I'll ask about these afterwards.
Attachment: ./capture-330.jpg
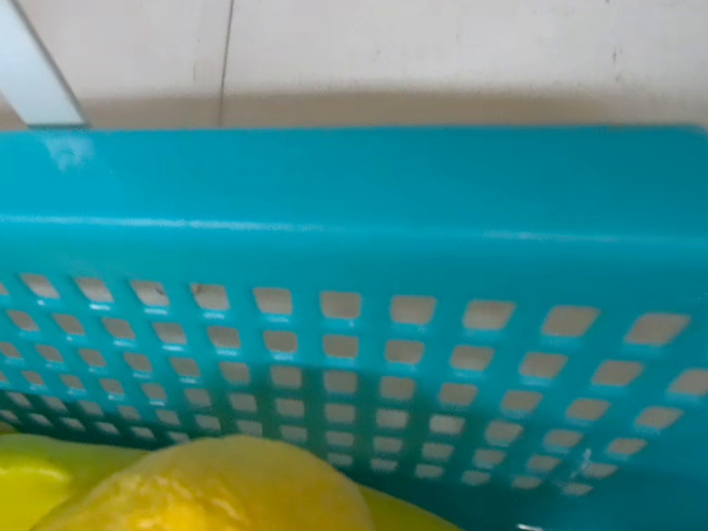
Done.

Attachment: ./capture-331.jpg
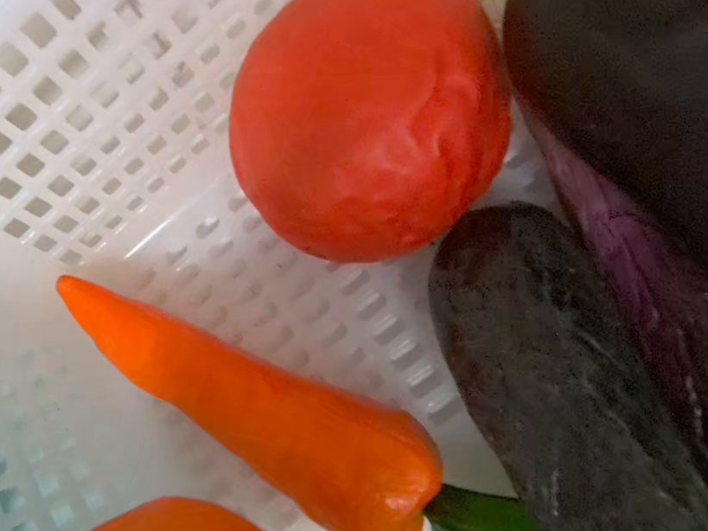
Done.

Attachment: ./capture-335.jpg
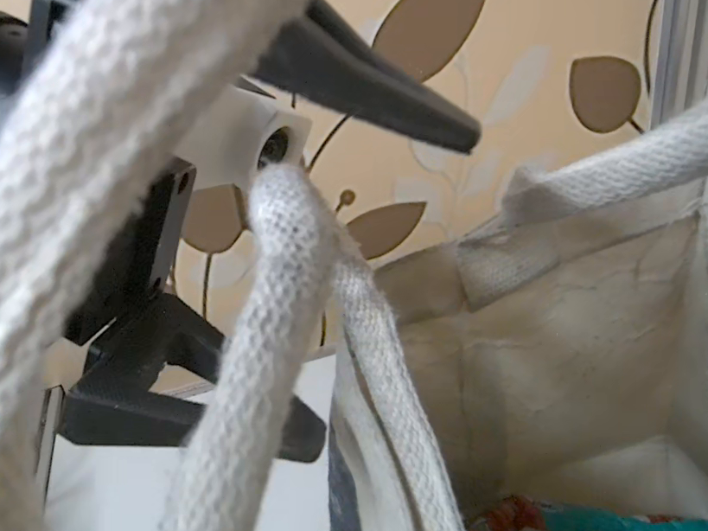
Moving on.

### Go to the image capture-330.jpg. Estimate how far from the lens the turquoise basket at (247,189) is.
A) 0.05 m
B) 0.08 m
B) 0.08 m

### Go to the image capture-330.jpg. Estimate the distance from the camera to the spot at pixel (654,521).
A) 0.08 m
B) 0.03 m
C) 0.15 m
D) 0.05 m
C) 0.15 m

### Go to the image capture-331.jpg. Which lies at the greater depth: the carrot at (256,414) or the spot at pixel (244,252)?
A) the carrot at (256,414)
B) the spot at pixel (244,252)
B) the spot at pixel (244,252)

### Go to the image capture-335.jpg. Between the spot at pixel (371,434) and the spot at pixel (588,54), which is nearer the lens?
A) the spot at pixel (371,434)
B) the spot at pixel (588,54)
A) the spot at pixel (371,434)

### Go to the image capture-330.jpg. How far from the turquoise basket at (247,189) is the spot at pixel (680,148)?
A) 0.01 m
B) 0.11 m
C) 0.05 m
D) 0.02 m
C) 0.05 m

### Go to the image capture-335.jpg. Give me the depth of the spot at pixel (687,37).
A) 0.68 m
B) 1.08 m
A) 0.68 m

